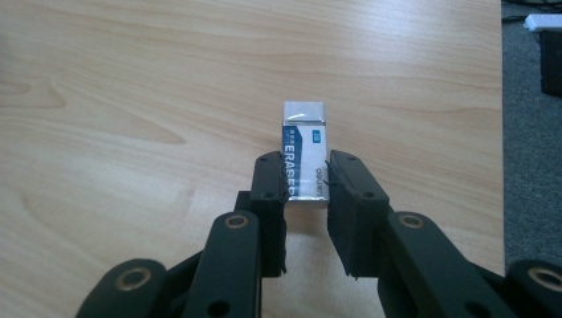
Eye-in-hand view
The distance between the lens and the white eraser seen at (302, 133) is 101 millimetres.
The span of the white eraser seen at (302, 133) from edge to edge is 15 millimetres.
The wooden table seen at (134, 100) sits 155 millimetres from the camera.
